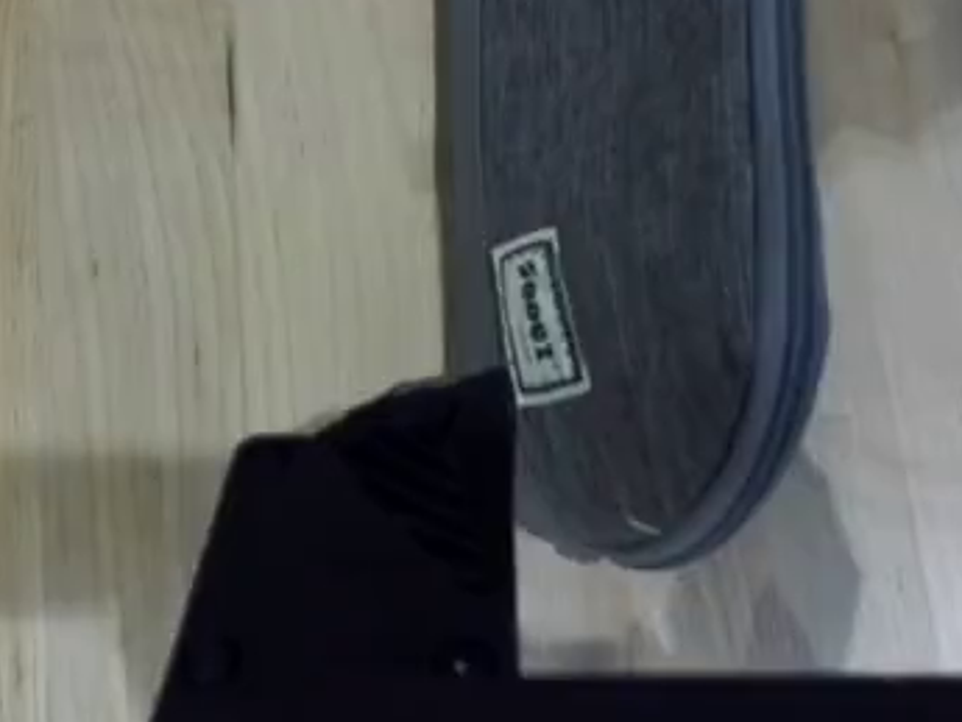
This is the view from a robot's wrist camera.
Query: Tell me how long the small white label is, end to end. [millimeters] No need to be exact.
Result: 38
